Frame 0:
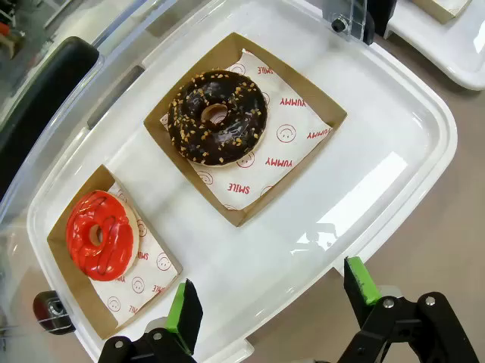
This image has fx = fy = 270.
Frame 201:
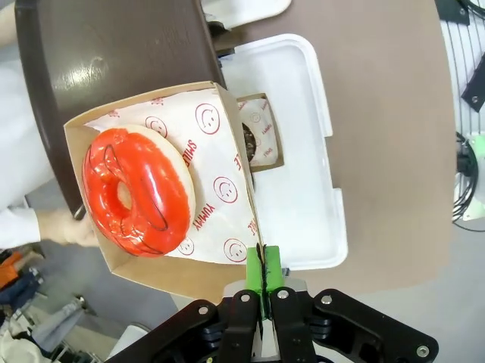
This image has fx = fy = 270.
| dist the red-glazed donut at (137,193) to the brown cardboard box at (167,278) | 9.8 cm. |
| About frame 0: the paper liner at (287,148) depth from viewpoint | 24.3 cm. |
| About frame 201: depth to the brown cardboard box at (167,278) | 21.1 cm. |
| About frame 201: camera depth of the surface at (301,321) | 8.7 cm. |
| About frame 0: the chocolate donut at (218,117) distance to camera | 23.9 cm. |
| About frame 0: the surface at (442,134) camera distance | 19.9 cm. |
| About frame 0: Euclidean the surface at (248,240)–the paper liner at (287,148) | 8.9 cm. |
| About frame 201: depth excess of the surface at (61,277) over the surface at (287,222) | 225.9 cm. |
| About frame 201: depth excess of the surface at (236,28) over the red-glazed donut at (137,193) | 27.5 cm. |
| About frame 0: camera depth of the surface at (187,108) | 23.5 cm. |
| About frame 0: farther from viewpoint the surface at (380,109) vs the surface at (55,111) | The surface at (380,109). |
